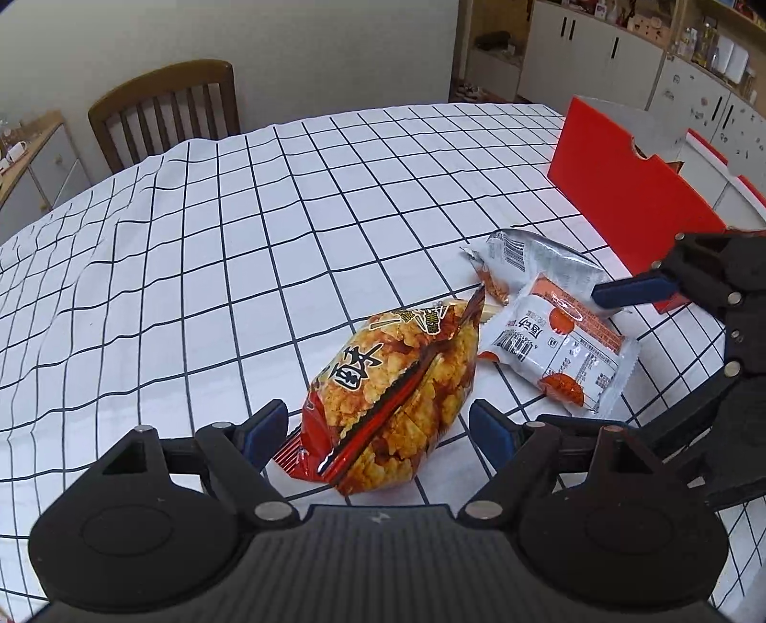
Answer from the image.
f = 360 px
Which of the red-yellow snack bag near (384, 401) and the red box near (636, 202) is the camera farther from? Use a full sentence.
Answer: When the red-yellow snack bag near (384, 401) and the red box near (636, 202) are compared by camera distance, the farther is the red box.
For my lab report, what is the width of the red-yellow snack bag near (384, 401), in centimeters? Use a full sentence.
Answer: The red-yellow snack bag near (384, 401) is approximately 5.4 cm in width.
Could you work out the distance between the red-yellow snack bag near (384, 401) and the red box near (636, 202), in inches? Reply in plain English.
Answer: Straight-line distance, the red-yellow snack bag near (384, 401) to the red box near (636, 202): 11.5 in.
